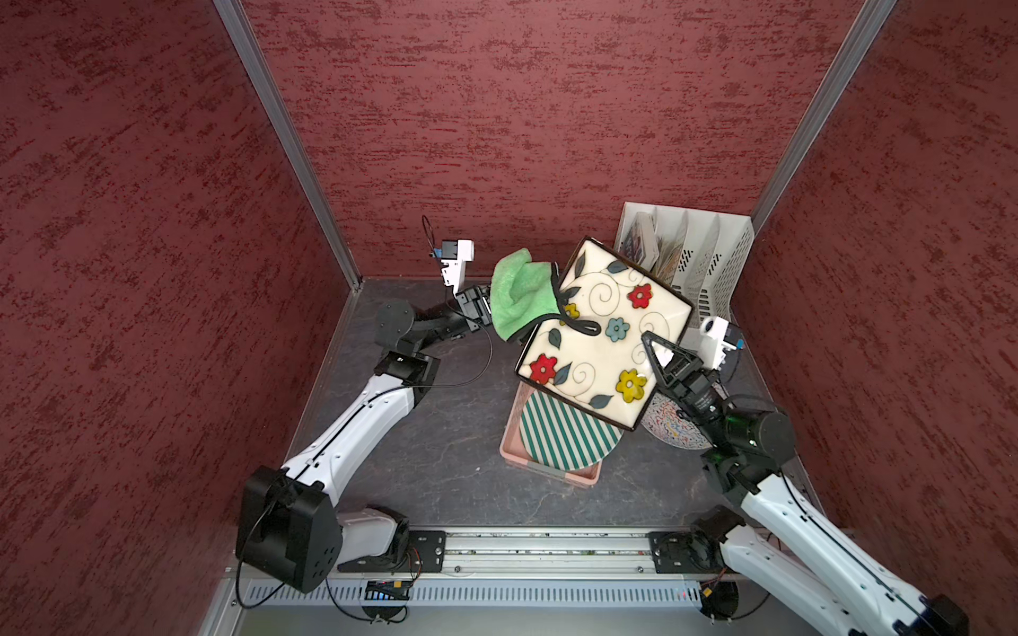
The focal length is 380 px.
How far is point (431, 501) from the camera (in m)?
0.82
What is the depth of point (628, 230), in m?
1.09
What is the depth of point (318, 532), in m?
0.40
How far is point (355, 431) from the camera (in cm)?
47.8
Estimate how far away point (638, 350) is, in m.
0.55
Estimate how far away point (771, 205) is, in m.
1.03
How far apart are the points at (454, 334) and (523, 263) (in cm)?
15.7
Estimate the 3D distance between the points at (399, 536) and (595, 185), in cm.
89.7
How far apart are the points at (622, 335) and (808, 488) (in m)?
0.72
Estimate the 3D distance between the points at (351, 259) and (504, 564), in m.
0.95
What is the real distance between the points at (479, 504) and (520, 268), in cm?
54.0
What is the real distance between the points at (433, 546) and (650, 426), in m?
0.54
